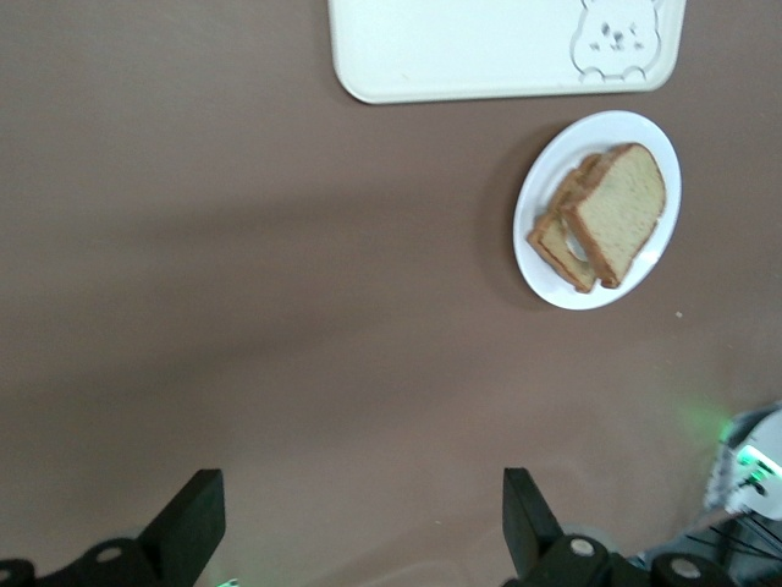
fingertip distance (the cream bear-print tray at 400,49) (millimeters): 392
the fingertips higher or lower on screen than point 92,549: higher
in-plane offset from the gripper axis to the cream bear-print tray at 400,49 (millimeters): 15 right, 265 up
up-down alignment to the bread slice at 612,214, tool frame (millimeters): 121 up
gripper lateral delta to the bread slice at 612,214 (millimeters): 238 right
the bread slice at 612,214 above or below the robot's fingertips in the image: above
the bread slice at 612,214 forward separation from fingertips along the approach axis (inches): 13.5
